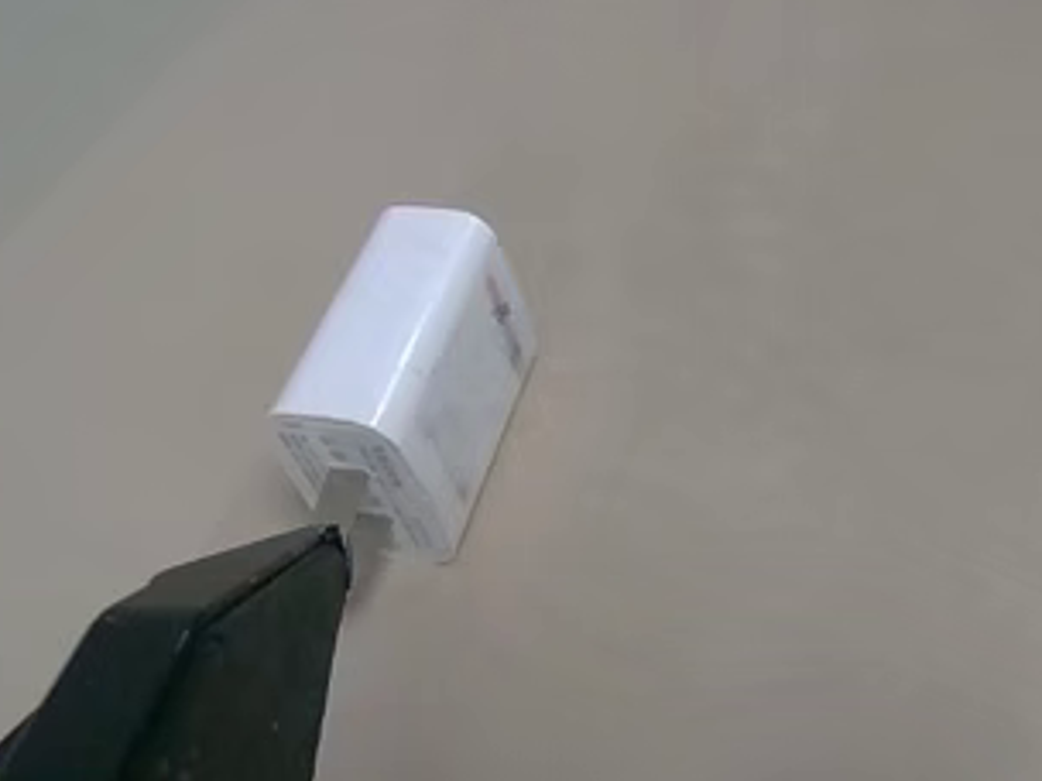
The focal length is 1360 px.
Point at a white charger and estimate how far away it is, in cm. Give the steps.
Pixel: (406, 381)
Endpoints: (354, 498), (489, 228)
Apparent span = √((489 - 354)² + (498 - 228)²) = 302 px
Real span ≈ 4.8 cm
Distance = focal length · real span / apparent span = 1360 · 4.8 / 302 = 21.6 cm
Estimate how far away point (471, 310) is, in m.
0.215
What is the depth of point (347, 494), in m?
0.210
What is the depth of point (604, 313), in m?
0.249
